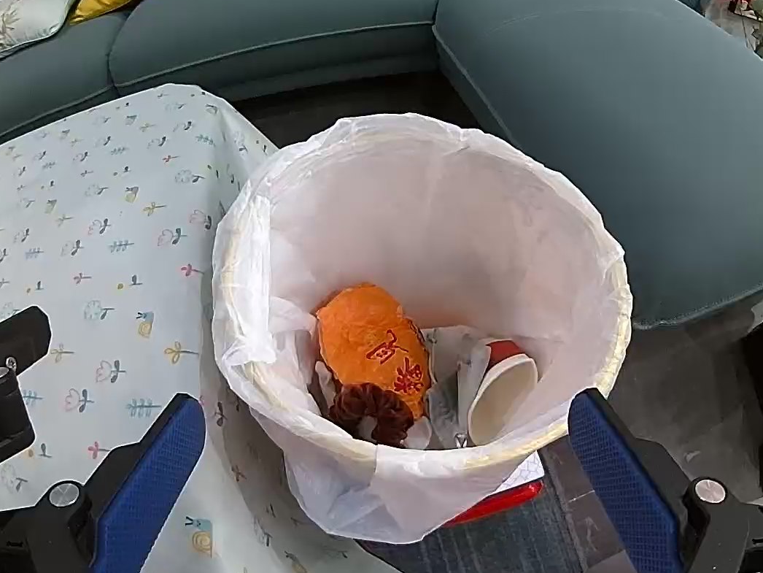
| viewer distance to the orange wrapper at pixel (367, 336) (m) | 0.398 |
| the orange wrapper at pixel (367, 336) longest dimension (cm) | 12.8 |
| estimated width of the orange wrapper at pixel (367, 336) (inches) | 3.4 |
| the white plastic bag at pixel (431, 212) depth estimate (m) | 0.375 |
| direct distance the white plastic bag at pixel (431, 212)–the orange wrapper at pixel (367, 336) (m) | 0.122 |
